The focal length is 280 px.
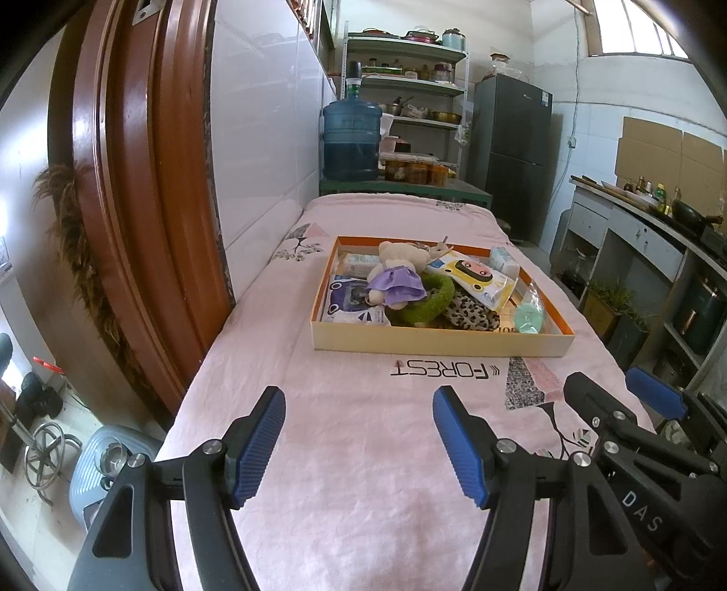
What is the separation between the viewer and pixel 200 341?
0.905 feet

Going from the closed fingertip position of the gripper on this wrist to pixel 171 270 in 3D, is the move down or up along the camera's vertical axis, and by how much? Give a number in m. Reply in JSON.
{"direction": "up", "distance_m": 0.080}

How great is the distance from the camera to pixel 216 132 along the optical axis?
0.759 feet

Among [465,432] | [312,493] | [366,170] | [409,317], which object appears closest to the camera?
[465,432]

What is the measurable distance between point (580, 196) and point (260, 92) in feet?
5.351

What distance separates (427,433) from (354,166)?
122.4 centimetres

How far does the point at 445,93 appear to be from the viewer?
1.736 metres

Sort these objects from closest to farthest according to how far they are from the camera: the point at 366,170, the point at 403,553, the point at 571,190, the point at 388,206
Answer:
the point at 403,553 → the point at 388,206 → the point at 366,170 → the point at 571,190

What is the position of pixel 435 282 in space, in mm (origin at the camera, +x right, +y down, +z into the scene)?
(86, -41, 313)

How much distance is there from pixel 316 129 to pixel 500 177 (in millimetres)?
1681

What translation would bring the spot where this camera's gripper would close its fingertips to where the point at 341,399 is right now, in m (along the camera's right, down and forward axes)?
(-0.016, 0.033, 0.096)

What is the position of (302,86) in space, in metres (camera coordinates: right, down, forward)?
(-0.167, -0.659, 0.580)

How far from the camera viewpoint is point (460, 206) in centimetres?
75.1

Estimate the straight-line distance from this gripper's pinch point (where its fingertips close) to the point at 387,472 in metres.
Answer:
0.088

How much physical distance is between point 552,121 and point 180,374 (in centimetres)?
297.9

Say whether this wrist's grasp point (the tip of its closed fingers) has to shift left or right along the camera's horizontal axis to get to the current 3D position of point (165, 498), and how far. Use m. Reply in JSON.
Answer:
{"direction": "left", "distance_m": 0.060}

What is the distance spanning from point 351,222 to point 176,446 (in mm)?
553

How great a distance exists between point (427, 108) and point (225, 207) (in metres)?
2.307

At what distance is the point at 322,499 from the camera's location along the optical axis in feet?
0.509

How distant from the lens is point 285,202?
57.7cm

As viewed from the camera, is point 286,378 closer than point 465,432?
No

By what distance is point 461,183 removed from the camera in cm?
133.8

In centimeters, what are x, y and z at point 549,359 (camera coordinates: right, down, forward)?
(22.1, 4.8, 27.1)

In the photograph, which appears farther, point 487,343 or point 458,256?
point 458,256

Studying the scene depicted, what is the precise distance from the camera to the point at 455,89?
63.04 inches

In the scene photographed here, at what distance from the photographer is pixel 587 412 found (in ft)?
0.315

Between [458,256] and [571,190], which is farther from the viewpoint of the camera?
[571,190]
